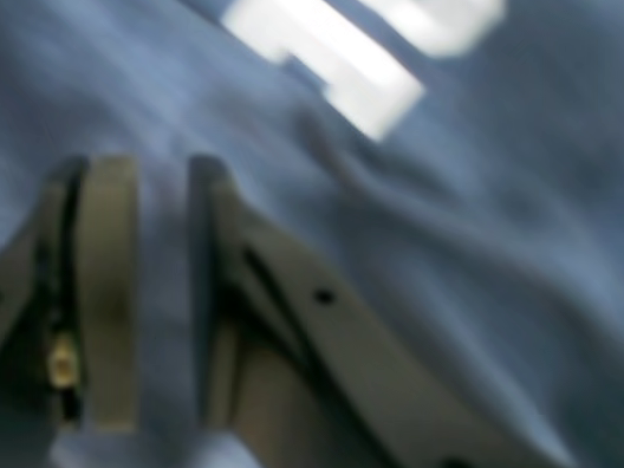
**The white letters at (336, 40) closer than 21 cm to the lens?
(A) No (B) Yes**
B

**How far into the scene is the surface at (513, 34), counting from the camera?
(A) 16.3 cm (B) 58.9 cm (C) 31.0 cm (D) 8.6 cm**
A

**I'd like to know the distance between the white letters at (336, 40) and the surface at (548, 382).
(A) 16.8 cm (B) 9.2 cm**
B

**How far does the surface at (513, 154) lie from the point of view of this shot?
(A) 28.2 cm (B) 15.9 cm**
B

